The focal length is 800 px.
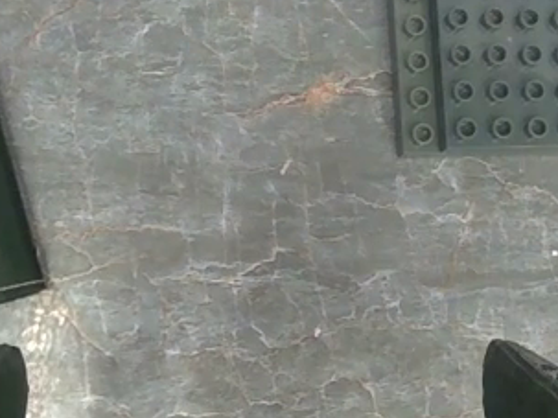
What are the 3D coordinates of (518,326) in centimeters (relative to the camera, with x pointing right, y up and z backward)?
(10.7, -5.3, -35.7)

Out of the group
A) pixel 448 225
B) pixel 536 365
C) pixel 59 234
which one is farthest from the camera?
pixel 448 225

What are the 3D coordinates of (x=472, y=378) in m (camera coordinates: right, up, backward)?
(0.085, -0.075, -0.350)

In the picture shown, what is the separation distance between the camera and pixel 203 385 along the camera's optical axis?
330 mm

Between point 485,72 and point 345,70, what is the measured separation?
0.060 m

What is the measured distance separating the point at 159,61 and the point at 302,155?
0.074m

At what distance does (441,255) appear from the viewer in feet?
1.165

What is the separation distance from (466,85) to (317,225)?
0.087 m

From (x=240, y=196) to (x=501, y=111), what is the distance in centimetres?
11.8

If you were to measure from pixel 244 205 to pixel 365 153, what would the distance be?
2.33 inches

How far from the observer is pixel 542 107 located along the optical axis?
0.351m

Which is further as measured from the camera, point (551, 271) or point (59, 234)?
point (551, 271)

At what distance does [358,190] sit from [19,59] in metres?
0.155

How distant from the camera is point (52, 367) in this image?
0.321m

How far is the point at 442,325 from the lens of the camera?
35.1 cm

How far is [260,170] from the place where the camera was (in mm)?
347

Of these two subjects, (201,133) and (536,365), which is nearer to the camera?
(536,365)

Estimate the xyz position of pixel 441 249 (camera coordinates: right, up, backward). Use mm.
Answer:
(72, -18, -355)

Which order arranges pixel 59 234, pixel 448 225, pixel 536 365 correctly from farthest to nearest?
pixel 448 225, pixel 59 234, pixel 536 365

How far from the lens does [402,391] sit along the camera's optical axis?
0.344 metres

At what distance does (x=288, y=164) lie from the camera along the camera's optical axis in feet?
1.145

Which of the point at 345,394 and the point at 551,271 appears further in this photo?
the point at 551,271

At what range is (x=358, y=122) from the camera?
0.357 meters
